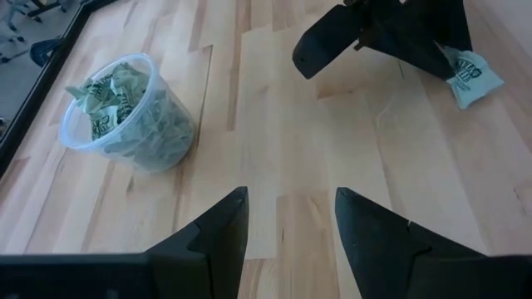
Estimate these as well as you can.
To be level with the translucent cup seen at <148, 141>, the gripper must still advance 13.2 cm.
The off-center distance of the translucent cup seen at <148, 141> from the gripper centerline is 11.8 cm left.
